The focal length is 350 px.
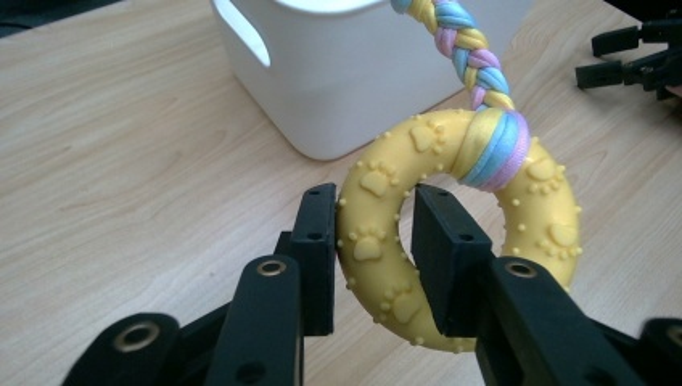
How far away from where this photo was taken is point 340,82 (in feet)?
0.721

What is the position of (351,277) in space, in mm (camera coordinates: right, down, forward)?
(2, 20, 82)

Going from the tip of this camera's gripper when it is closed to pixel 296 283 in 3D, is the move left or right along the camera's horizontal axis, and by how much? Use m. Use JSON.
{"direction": "left", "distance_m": 0.018}

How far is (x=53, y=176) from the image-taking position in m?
0.285

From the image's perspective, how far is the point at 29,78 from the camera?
0.336 m

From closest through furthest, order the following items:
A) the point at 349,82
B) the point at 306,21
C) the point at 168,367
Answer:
the point at 168,367, the point at 306,21, the point at 349,82

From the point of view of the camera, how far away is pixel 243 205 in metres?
0.283

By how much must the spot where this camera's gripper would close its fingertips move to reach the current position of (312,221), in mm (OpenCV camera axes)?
(-16, -1, -35)

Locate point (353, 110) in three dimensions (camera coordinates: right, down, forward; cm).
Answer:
(0.8, -6.0, 25.1)

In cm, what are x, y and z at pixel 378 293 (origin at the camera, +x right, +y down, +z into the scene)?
(0.8, 2.3, 7.9)

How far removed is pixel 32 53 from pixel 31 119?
3.62 inches

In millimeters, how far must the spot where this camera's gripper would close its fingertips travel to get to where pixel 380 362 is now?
159

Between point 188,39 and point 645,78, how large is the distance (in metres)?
0.445

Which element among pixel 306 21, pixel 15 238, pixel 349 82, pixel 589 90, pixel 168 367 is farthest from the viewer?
pixel 589 90

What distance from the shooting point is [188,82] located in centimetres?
34.5

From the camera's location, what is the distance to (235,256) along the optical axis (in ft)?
0.859

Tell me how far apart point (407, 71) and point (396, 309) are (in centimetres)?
21.1

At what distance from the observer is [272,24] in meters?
0.193

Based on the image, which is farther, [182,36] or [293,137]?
[182,36]

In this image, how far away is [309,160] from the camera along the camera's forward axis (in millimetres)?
308

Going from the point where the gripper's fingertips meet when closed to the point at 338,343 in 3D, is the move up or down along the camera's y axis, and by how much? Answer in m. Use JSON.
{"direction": "down", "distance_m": 0.094}

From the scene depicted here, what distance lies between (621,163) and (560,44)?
0.557 feet

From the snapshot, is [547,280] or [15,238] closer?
[547,280]

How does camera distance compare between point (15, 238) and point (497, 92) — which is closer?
point (497, 92)

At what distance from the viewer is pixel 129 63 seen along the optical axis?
1.161 ft

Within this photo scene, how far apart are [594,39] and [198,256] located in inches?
18.29
